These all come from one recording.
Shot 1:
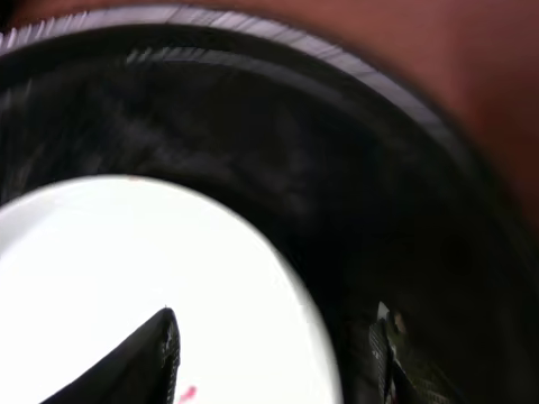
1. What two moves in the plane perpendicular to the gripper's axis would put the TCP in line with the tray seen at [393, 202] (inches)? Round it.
For the TCP to aim directly at the tray seen at [393, 202], the required in-plane correction is 2 in to the right and 0 in up.
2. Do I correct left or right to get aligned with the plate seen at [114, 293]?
In this image, the plate seen at [114, 293] sits on the gripper's left.
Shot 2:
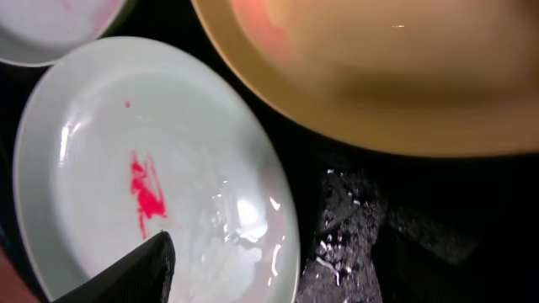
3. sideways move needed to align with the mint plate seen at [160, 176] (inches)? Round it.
For the fingers to line up with the mint plate seen at [160, 176], the hand should shift 2 in to the left.
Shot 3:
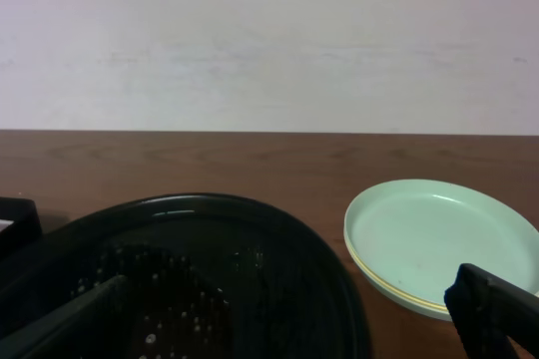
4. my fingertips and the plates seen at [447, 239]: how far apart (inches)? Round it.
The distance separating the plates seen at [447, 239] from the fingertips is 12 in.
